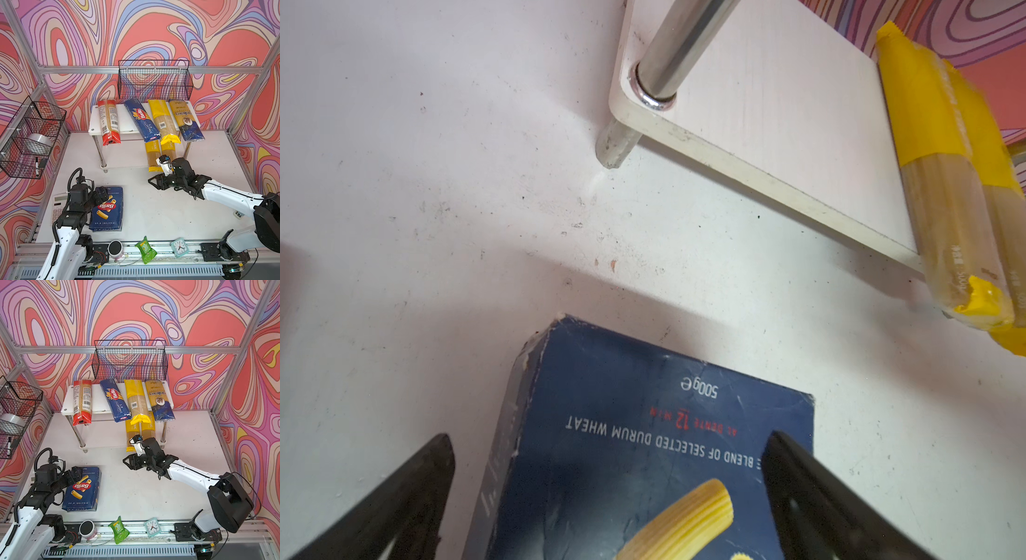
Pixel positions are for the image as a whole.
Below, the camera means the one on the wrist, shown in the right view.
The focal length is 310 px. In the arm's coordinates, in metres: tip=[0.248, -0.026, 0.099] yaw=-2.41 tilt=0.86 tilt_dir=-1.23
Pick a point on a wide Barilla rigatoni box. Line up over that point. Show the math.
Wide Barilla rigatoni box: pixel (639, 379)
Spot straight below the gripper: (580, 445)
Offset right in the image ≈ 0.024 m
Offset up in the image ≈ 0.022 m
Image right, in the arm's axes = (cos(yaw), sin(yaw)) = (cos(-2.41), sin(-2.41)) = (-0.744, -0.668)
Image up, in the arm's axes = (-sin(yaw), cos(yaw)) = (0.668, -0.744)
Move = offset right * image right + offset up * image up = 0.024 * (-0.744, -0.668) + 0.022 * (0.668, -0.744) = (-0.003, -0.032) m
Goal = tip + move = (0.248, -0.026) + (-0.003, -0.032) = (0.245, -0.058) m
Distance to move = sqrt((-0.003)^2 + (-0.032)^2) = 0.032 m
Already lined up (within 0.02 m)? 0.032 >= 0.02, so no
